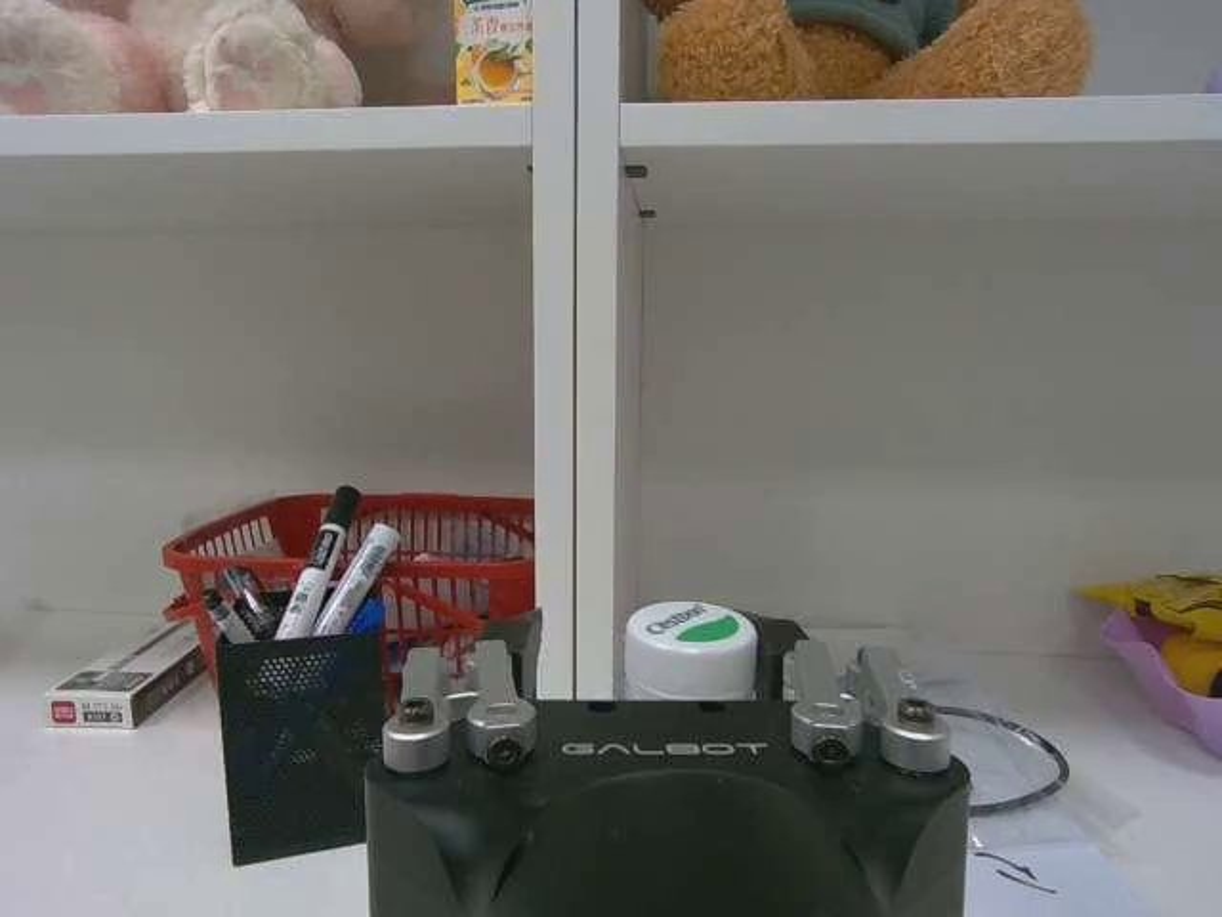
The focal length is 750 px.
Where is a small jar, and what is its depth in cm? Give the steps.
Pixel: (692, 644)
Edges: (625, 651), (757, 651)
Span in pixels = 757 - 625 = 132 px
Real span ≈ 3.1 cm
Distance from the camera = focal length · real span / span in pixels = 750 · 3.1 / 132 = 17.6 cm
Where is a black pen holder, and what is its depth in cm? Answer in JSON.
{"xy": [296, 736], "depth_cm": 34.6}
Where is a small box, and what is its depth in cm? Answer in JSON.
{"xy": [117, 679], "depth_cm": 47.9}
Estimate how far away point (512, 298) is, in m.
0.570
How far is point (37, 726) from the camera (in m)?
0.462
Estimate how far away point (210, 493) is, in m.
0.622
